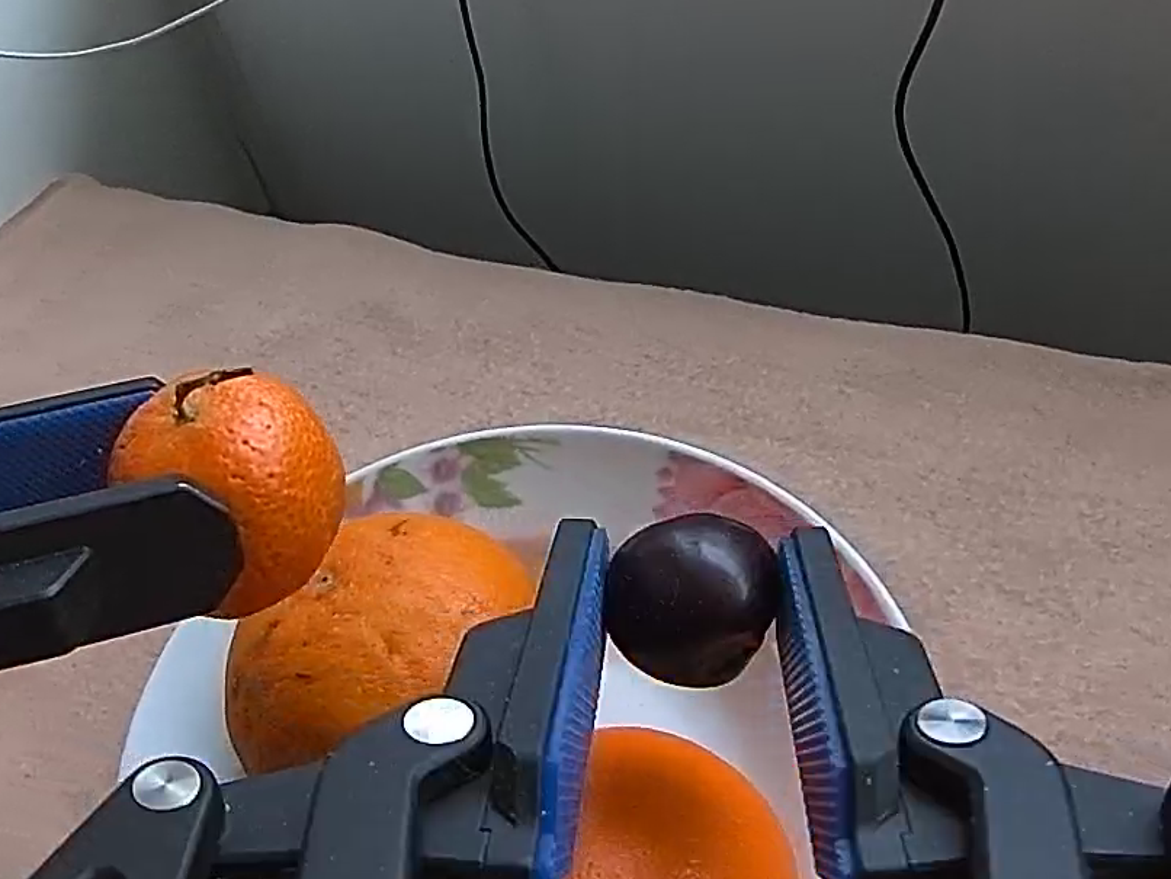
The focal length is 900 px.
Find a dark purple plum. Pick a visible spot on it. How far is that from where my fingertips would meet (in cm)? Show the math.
Where the fingertips would meet: pixel (687, 571), depth: about 12.9 cm
Dark purple plum: pixel (690, 597), depth: about 10.7 cm
Ahead = object depth - fingertip depth = 10.7 - 12.9 = -2.2 cm
Right of the fingertips: about 0.0 cm
Down from the fingertips: about -0.3 cm
Straight-line distance = sqrt(ahead^2 + right^2 + down^2) = sqrt((-2.2)^2 + 0.0^2 + (-0.3)^2) = 2.2 cm
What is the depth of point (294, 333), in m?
0.310
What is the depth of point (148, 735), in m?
0.165
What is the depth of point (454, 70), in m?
0.447
